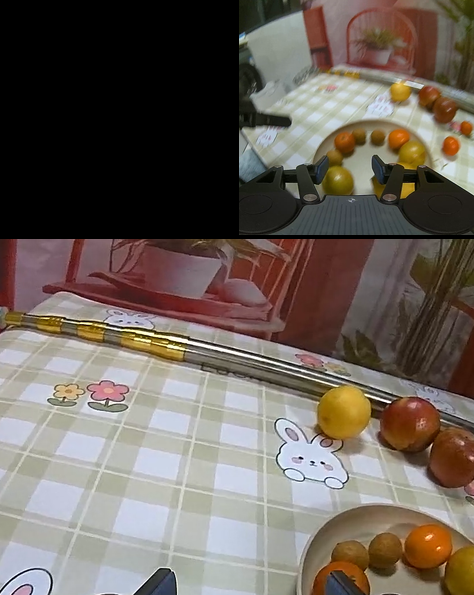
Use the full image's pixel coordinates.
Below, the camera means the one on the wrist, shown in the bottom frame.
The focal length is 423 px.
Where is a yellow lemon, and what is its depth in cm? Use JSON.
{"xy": [344, 412], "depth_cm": 40.5}
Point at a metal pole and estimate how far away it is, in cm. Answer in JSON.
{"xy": [256, 361], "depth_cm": 47.5}
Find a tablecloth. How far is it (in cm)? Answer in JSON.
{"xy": [87, 480], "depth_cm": 30.4}
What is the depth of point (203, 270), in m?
0.693
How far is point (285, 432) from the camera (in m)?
0.420
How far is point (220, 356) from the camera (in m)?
0.471
